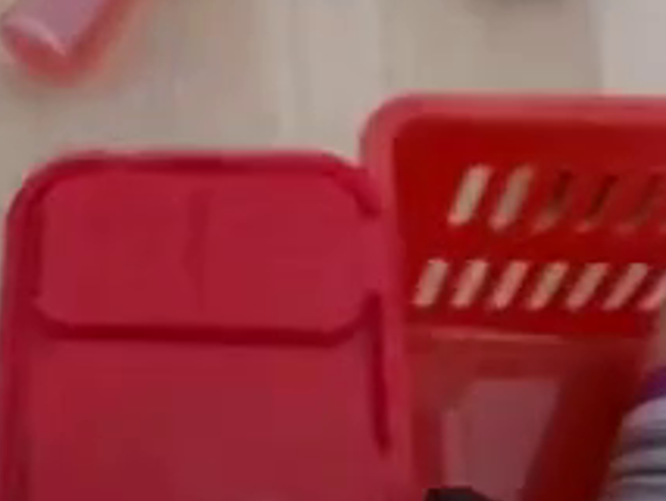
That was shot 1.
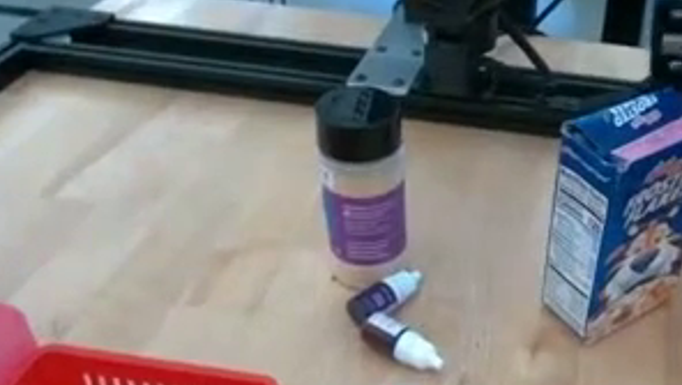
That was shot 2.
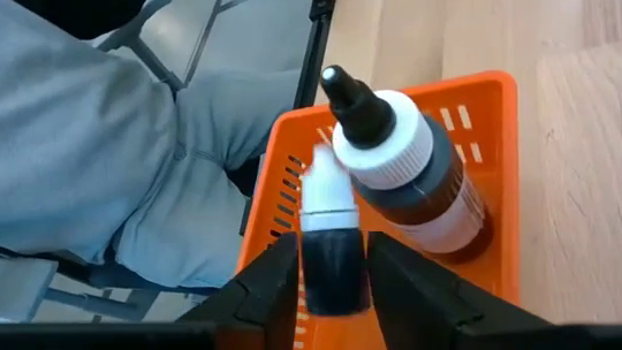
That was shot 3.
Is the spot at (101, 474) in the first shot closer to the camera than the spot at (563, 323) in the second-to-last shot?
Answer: yes
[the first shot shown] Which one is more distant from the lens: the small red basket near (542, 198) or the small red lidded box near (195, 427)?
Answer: the small red basket
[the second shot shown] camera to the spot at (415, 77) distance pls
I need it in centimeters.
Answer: 60.5cm
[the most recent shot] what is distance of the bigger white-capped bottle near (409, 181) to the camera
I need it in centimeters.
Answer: 11.2cm
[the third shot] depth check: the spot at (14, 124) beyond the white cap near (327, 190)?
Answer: yes
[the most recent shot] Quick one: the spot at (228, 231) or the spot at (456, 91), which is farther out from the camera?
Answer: the spot at (228, 231)
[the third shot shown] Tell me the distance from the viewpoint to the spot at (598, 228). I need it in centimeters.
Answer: 15.3cm
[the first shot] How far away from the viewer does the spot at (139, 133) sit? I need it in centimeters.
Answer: 22.1cm
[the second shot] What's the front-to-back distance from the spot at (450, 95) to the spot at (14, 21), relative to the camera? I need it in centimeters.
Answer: 227.5cm
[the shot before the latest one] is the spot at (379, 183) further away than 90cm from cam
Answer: no
